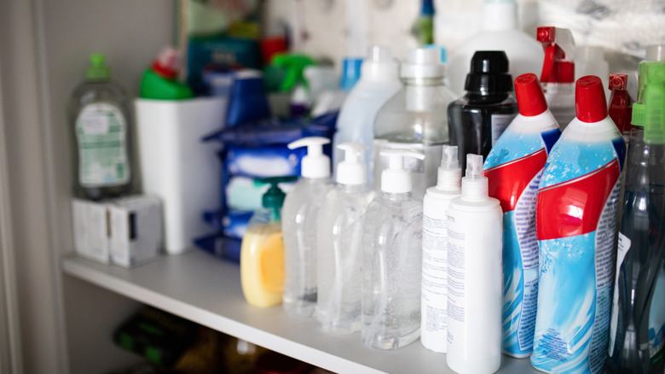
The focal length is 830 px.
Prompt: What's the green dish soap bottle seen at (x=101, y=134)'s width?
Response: about 7.6cm

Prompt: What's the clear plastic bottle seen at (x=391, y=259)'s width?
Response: about 6.0cm

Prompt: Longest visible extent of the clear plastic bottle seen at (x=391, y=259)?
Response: about 20.6cm

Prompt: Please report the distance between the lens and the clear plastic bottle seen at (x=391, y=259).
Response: about 85.6cm

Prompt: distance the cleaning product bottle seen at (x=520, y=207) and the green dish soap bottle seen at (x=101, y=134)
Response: about 59.4cm

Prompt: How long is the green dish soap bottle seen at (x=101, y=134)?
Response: about 19.5cm

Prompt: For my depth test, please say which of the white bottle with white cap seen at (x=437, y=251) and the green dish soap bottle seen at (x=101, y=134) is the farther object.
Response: the green dish soap bottle

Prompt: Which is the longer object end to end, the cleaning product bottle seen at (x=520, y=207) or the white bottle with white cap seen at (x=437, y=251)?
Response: the cleaning product bottle

